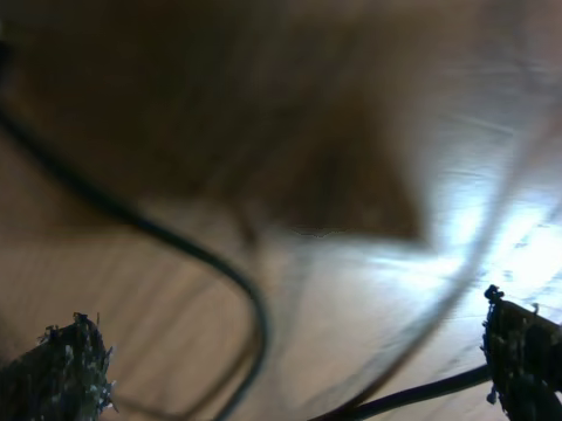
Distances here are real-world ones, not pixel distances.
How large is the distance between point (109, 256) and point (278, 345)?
7.0 cm

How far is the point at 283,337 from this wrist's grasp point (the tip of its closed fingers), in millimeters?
46

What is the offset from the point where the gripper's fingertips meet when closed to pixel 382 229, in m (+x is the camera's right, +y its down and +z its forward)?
(0.032, -0.028, 0.026)

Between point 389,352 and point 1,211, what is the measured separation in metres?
0.15

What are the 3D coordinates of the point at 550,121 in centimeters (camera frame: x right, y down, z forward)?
(7.5, -2.5, 10.4)

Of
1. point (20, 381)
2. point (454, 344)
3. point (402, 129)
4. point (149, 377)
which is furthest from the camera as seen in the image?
point (149, 377)

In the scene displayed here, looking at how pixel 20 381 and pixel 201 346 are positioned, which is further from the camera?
pixel 201 346

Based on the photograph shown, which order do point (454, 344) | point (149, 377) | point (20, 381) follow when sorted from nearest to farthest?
point (20, 381)
point (454, 344)
point (149, 377)

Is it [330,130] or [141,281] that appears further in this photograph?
[141,281]

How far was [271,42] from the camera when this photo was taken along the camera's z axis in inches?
4.20

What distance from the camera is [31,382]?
7.3 cm

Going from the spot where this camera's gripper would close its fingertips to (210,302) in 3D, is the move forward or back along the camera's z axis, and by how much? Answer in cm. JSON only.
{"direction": "forward", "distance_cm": 4.4}

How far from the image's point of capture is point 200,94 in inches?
4.48

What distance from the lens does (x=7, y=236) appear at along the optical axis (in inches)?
5.52

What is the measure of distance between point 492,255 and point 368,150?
0.05 m

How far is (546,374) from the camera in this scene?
7.0cm

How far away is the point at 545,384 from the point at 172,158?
0.11m

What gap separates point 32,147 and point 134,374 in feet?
0.31

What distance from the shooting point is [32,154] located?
0.13 metres

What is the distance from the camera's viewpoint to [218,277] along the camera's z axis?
0.14 m

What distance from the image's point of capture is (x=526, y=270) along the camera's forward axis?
0.391ft

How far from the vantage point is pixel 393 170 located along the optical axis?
0.11 meters

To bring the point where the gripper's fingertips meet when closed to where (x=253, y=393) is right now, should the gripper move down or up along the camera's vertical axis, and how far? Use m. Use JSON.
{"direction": "down", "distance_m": 0.038}

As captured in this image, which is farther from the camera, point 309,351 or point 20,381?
point 309,351

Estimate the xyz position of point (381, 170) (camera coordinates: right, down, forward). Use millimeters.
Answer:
(30, -12, 115)

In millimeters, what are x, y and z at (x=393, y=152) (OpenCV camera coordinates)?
(34, -17, 113)

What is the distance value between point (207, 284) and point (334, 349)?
0.05m
